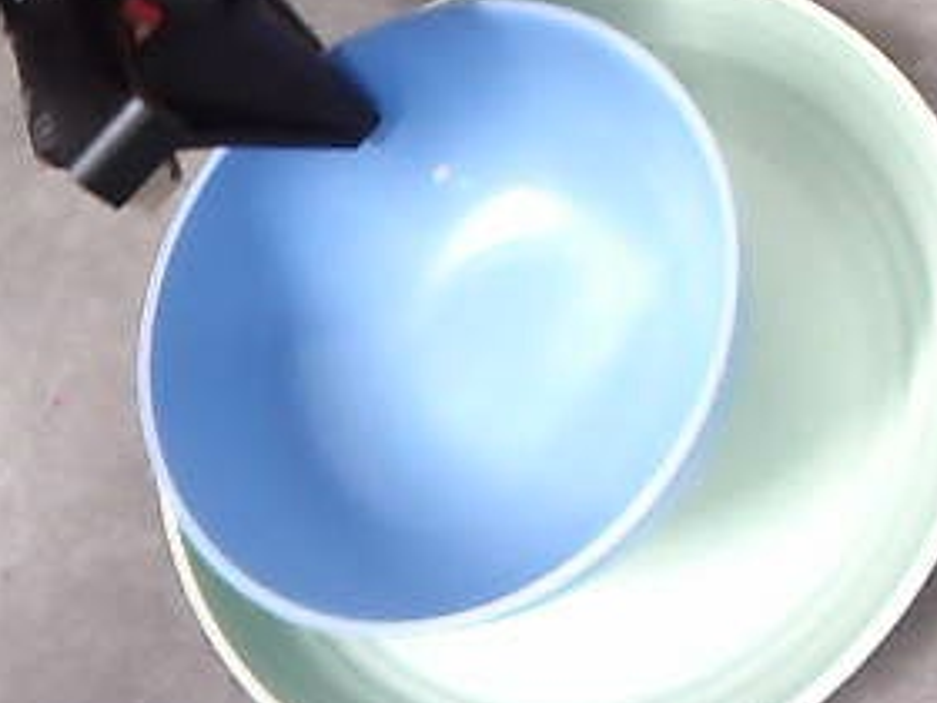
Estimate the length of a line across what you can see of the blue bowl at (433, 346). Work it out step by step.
True span ≈ 13.6 cm
Edge pixels: (196, 543), (694, 107)
Span in the image = √((694 − 196)² + (543 − 107)²) = 662 px
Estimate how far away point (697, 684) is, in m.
0.319
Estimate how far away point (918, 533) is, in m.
0.294
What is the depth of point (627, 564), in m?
0.336
